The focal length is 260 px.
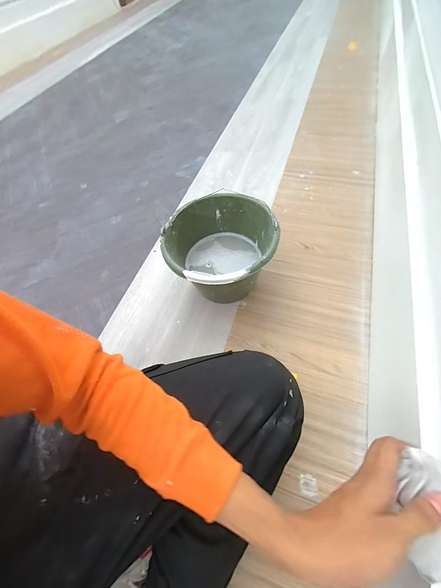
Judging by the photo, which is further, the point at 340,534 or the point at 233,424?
the point at 233,424

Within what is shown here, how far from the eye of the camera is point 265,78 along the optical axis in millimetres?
1371

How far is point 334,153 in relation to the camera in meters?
0.956

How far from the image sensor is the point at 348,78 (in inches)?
52.48

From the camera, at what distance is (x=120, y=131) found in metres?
1.211

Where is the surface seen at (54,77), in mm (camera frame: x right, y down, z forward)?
(-987, -1287, 1548)

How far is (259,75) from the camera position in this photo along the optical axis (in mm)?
1422

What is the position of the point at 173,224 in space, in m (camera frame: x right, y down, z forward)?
(-0.106, -0.156, 0.584)

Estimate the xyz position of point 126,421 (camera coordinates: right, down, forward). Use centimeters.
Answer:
(-9.8, 13.3, 27.1)

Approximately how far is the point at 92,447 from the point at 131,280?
1.458 ft

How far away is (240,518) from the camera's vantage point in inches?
9.24

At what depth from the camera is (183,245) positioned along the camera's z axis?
635 millimetres

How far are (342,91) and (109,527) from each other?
170.4 cm

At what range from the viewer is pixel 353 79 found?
52.07 inches

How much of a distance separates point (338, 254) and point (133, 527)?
2.275ft

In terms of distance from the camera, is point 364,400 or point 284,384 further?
point 364,400

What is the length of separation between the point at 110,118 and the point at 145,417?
1.496 metres

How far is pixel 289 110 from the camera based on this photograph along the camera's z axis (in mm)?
1200

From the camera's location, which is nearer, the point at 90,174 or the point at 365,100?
the point at 90,174

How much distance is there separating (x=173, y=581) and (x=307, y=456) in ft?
0.882

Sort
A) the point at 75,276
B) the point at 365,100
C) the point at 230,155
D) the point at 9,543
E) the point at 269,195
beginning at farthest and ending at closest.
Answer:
the point at 365,100 > the point at 230,155 > the point at 269,195 > the point at 75,276 > the point at 9,543

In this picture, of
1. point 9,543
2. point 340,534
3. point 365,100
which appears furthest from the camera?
point 365,100

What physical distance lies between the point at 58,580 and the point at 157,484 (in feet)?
0.516
